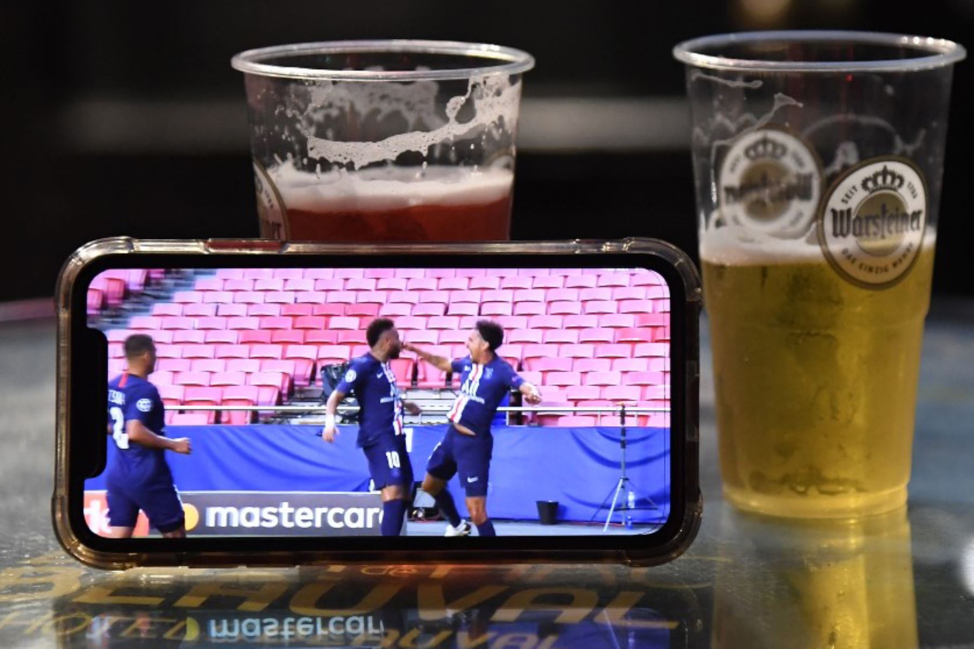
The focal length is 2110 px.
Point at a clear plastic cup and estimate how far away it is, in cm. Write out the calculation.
Position in the image: (818, 257)
Endpoints: (814, 514), (818, 35)
Size in the image = sqrt((818 - 814)^2 + (514 - 35)^2) = 479 px
Physical size: about 13.3 cm
Distance = focal length * physical size / size in the image = 2110 * 13.3 / 479 = 58.6 cm
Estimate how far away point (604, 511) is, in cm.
52.7
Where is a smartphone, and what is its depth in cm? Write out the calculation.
Position in the image: (374, 404)
Endpoints: (63, 404), (696, 399)
Size in the image = sqrt((696 - 63)^2 + (404 - 399)^2) = 633 px
Physical size: about 15.8 cm
Distance = focal length * physical size / size in the image = 2110 * 15.8 / 633 = 52.7 cm
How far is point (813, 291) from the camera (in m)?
0.582
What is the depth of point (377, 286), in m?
0.533
